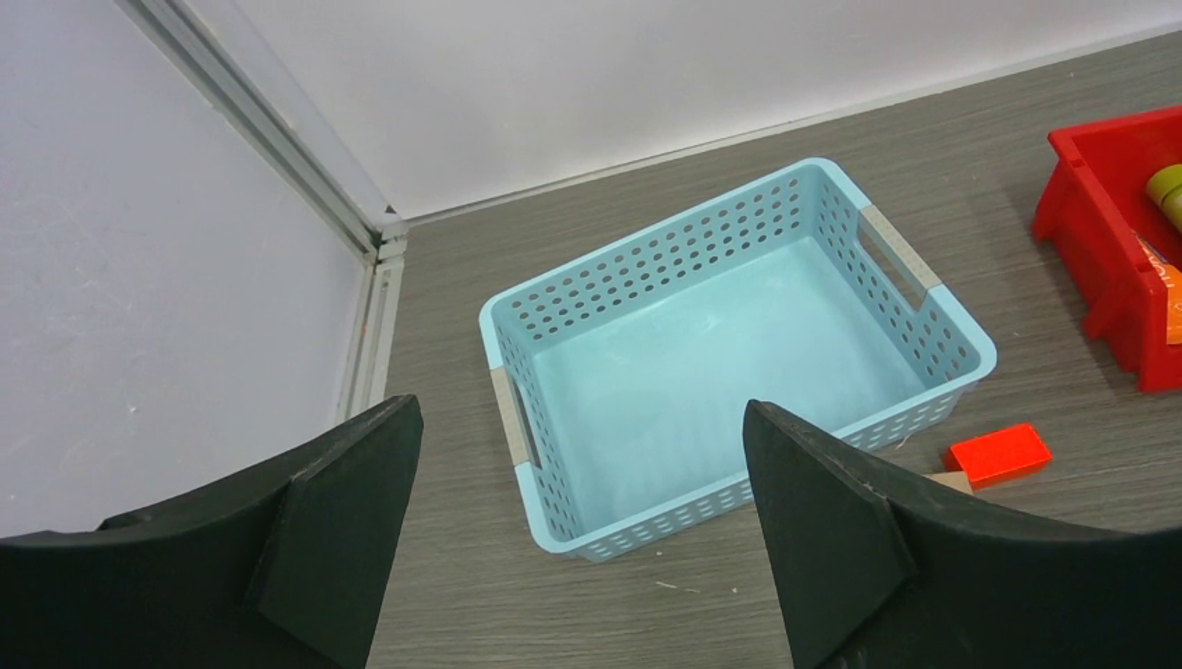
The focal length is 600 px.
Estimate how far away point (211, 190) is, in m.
0.518
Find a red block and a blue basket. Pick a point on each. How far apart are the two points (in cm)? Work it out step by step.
Red block: at (1002, 456), depth ~ 36.8 cm
Blue basket: at (732, 307), depth ~ 50.4 cm
Gap in the image plane ~ 16.8 cm
Depth gap = 50.4 - 36.8 = 13.6 cm
Distance = sqrt(gap in the image plane**2 + depth gap**2) = sqrt(16.8**2 + 13.6**2) = 21.6 cm
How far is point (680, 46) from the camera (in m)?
0.547
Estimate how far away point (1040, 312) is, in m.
0.433
